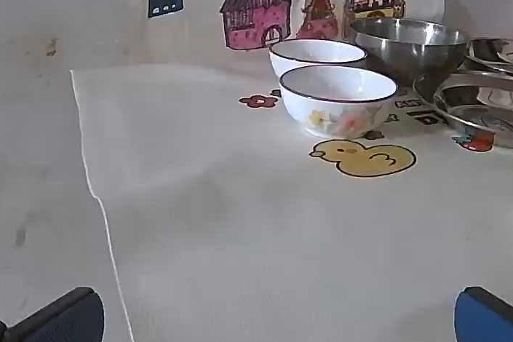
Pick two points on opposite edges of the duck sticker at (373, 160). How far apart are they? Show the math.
Real span ≈ 7.2 cm
Edges: (310, 154), (413, 165)
Apparent span = √((413 - 310)² + (165 - 154)²) = 104 px
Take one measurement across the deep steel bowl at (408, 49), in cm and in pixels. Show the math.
Real span ≈ 10.7 cm
Edges: (353, 41), (461, 62)
Apparent span = √((461 - 353)² + (62 - 41)²) = 110 px
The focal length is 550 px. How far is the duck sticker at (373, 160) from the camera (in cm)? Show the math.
Distance from the camera = focal length × real span / apparent span = 550 × 7.2 / 104 = 38.1 cm
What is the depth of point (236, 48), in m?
0.584
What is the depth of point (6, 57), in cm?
49.6
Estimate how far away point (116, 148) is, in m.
0.378
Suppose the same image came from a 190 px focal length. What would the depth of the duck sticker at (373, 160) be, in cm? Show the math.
Distance from the camera = focal length × real span / apparent span = 190 × 7.2 / 104 = 13.2 cm
